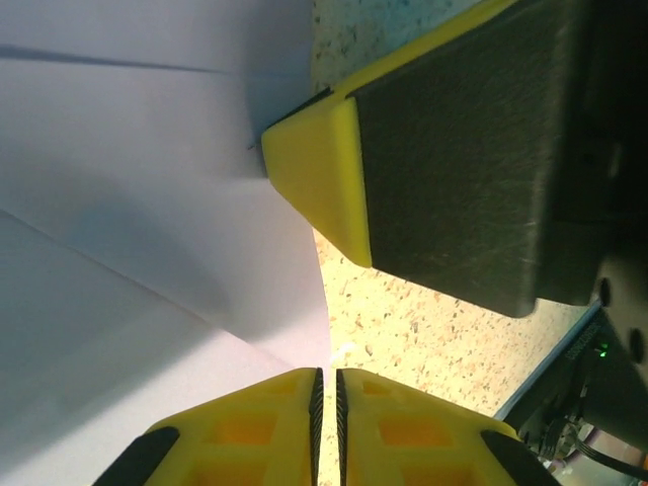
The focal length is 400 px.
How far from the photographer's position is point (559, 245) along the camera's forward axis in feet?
0.250

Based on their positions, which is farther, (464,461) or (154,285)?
(154,285)

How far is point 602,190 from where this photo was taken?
0.068 metres

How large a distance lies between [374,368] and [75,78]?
0.430 ft

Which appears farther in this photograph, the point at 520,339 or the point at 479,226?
the point at 520,339

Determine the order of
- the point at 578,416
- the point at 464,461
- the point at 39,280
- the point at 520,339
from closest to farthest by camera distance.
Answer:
the point at 464,461, the point at 39,280, the point at 520,339, the point at 578,416

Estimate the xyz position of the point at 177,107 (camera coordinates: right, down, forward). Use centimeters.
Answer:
(-3.3, -3.1, 8.9)

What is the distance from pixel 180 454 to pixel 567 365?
296 mm

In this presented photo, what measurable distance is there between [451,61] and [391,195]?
25 millimetres

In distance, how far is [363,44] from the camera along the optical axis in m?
0.116

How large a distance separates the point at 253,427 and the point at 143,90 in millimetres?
72

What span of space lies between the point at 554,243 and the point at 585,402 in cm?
27.1

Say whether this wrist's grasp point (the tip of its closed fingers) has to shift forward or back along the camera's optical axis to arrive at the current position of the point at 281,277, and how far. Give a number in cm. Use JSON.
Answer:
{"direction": "forward", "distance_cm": 2.4}

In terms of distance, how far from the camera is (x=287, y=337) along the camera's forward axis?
0.124 m

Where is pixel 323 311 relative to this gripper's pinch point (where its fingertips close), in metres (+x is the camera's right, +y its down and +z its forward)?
(-0.001, -0.012, 0.037)

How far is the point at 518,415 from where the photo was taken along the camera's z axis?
250 mm

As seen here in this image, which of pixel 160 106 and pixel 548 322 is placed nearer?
pixel 160 106

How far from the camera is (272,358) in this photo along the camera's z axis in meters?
0.122

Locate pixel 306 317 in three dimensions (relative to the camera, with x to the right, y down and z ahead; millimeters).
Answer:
(-6, 24, 126)

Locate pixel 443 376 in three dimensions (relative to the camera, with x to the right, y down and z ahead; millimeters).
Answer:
(58, 64, 188)

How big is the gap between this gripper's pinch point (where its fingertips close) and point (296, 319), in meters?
0.034

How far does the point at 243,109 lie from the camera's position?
98mm

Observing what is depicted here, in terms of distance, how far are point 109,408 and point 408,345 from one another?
11.2 centimetres

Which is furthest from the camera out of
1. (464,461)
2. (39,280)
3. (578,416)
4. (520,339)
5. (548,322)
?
(578,416)

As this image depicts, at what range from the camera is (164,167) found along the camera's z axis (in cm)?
9.0

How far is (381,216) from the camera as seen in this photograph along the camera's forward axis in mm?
77

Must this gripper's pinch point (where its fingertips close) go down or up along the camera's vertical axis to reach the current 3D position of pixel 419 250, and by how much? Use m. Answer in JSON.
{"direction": "up", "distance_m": 0.033}
